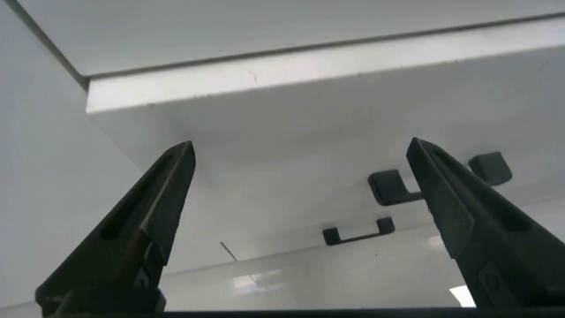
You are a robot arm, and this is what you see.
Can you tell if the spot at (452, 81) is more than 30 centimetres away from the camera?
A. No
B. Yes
A
